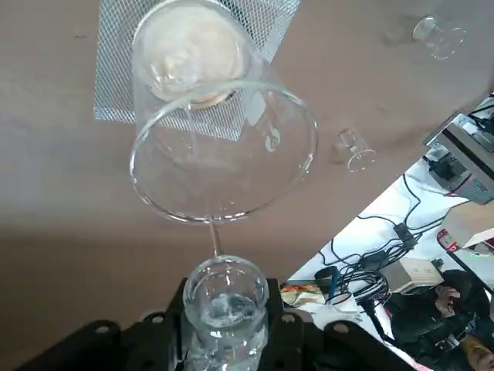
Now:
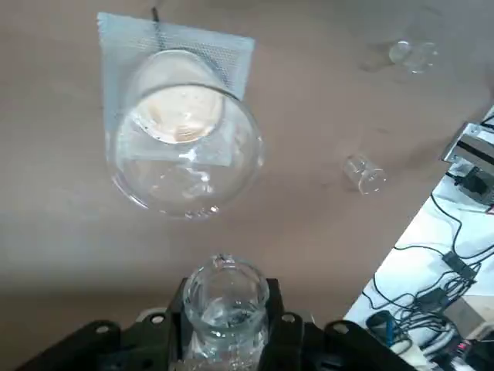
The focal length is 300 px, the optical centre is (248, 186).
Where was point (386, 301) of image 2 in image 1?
[337, 259]
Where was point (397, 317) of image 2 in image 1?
[343, 272]
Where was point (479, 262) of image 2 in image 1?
[421, 233]
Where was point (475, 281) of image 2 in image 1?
[413, 248]
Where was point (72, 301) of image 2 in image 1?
[28, 244]
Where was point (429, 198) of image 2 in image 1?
[401, 176]
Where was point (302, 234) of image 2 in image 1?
[279, 198]
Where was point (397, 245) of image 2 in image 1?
[360, 215]
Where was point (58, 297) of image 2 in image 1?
[11, 241]
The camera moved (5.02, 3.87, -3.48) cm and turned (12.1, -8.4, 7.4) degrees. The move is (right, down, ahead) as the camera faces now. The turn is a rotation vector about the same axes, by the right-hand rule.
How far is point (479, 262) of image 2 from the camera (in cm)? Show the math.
Match in image 1: (421, 233)
Lens distortion: small
With the camera's turn undone = (421, 233) rotated by (-12.1, 8.4, -7.4) degrees = (507, 280)
Parallax in x = 507 - 479 = 28 px
Pixels from centre = 507 - 248 = 259 px
Depth = (focal length * move right - pixels from centre * move ahead) / parallax = (300 * 5.02 - 259 * (-3.48)) / 28 = (1506 - (-901.32)) / 28 = 2407.32 / 28 = 86.0 cm
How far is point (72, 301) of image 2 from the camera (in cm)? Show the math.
Match in image 1: (28, 244)
Lens distortion: small
With the camera's turn undone = (28, 244) rotated by (-12.1, 8.4, -7.4) degrees = (89, 330)
Parallax in y = 330 - 301 = 29 px
Pixels from centre = 330 - 186 = 144 px
Depth = (focal length * move down - pixels from centre * move ahead) / parallax = (300 * 3.87 - 144 * (-3.48)) / 29 = (1161 - (-501.12)) / 29 = 1662.12 / 29 = 57.3 cm
